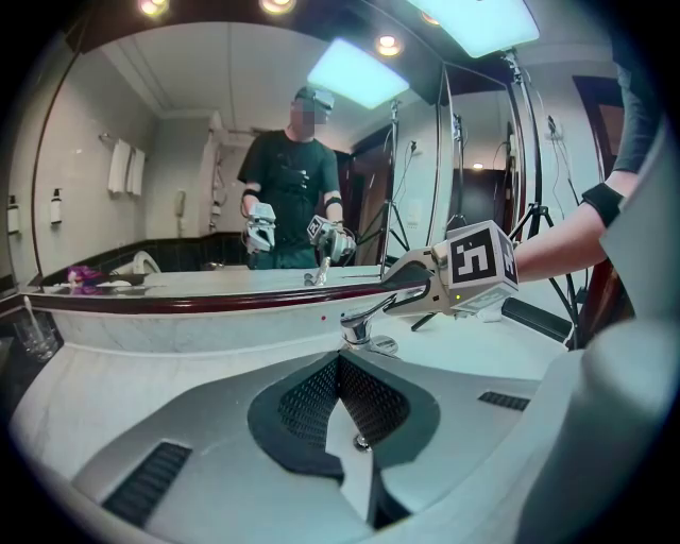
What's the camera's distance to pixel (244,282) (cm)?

Depth: 67.2 cm.

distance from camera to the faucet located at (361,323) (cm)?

Around 27.7 cm.

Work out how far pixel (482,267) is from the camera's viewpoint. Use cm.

It's 12.4 cm away.

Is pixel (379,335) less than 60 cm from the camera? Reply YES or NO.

YES

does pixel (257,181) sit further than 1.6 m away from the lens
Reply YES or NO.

NO

